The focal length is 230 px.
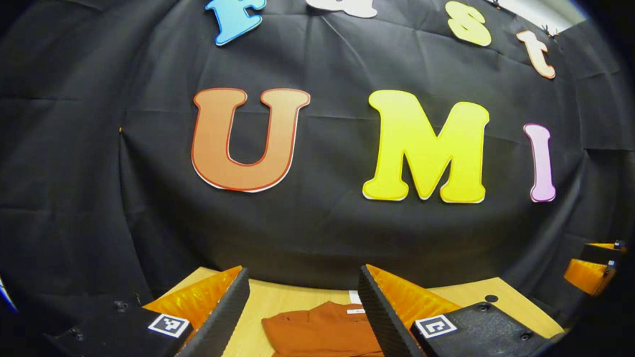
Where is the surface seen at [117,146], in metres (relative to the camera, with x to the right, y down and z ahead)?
(-0.603, -0.108, 0.490)

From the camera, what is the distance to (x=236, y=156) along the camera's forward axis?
0.526 m

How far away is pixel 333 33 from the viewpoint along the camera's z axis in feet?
1.613

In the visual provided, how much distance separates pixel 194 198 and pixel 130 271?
0.397 meters

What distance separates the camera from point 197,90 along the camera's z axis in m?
0.520

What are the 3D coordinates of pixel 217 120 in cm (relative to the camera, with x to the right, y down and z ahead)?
(-24.9, -16.4, 51.9)

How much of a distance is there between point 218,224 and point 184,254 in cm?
21.0

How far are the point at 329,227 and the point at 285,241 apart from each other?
0.119 m

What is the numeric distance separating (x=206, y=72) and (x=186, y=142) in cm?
22.8

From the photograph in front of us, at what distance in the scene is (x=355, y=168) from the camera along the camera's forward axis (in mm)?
513

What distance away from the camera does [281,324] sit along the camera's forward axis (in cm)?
39.7

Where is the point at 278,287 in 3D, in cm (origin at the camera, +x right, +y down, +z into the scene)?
(-10.9, 35.2, 57.5)

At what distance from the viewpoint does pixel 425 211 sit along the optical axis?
51.1 cm

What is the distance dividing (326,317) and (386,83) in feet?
2.122

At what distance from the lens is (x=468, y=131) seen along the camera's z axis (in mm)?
482

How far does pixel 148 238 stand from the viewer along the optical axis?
560mm

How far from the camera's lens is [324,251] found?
1.780 ft

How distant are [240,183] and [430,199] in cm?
46.4
